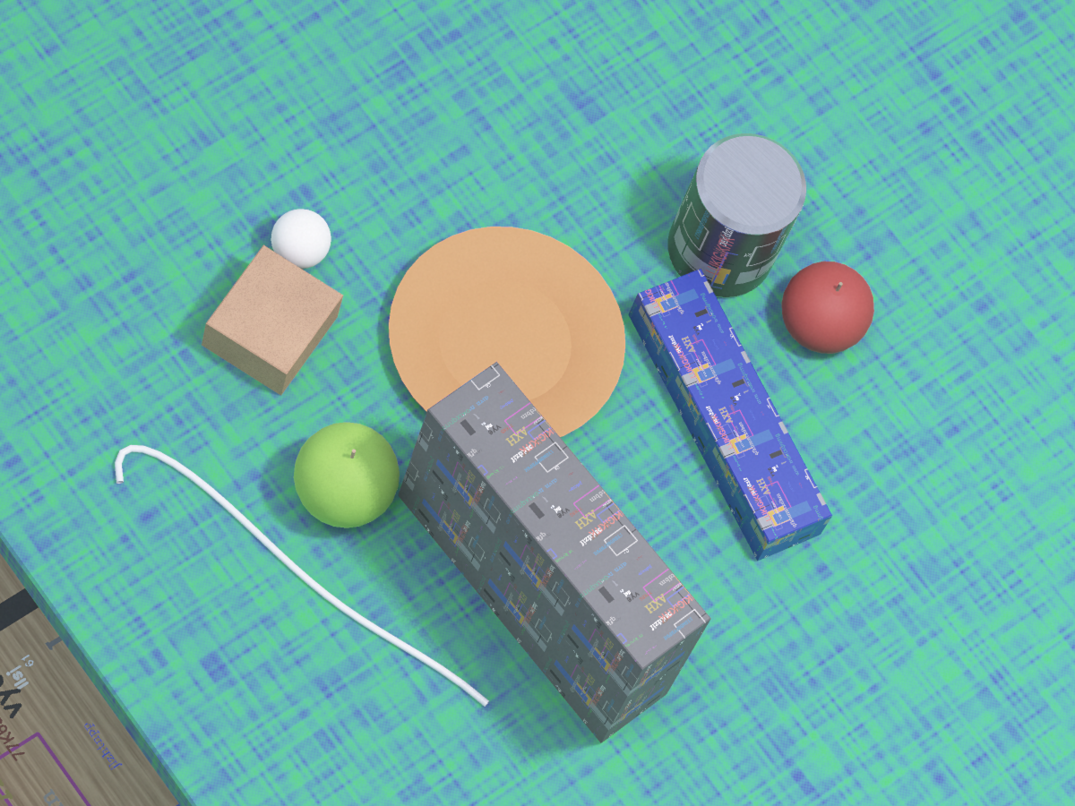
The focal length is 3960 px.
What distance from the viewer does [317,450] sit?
8.346 ft

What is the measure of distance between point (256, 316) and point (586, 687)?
32.9 cm

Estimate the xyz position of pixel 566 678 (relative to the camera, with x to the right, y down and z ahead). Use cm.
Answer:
(1.9, 17.7, 253.9)

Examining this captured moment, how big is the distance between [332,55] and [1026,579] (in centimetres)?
59.3

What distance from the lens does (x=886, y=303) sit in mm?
2713

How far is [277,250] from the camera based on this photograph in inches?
103.56

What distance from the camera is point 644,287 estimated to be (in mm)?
2689

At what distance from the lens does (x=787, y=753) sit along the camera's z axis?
2.58 metres

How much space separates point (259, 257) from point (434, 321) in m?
0.13

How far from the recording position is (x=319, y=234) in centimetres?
262.5

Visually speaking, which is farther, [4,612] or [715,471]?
[4,612]

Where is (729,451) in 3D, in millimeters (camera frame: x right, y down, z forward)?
(127, 32, 2610)

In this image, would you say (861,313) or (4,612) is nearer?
(861,313)

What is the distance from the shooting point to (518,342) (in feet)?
8.71

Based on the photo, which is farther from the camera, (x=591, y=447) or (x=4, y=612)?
(x=4, y=612)

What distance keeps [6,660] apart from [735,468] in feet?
3.28

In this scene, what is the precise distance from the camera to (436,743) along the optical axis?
2.54 m
